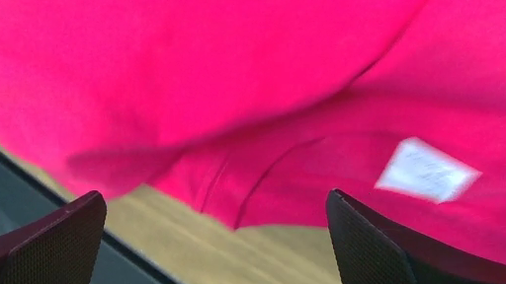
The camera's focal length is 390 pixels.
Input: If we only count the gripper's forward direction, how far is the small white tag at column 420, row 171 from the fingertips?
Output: 1.6 centimetres
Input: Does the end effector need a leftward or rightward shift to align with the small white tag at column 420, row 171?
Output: right
